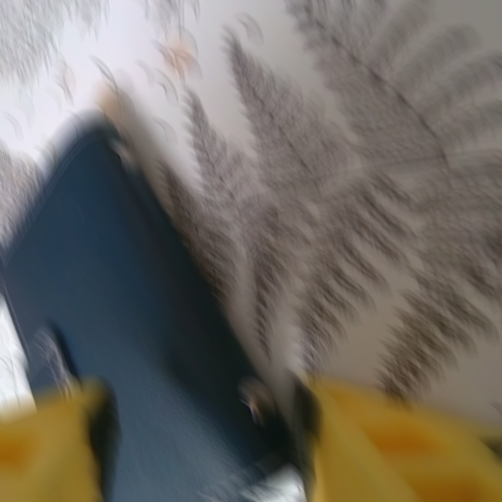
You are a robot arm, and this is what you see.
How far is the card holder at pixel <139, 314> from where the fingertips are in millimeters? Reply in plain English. 27 mm, roughly.
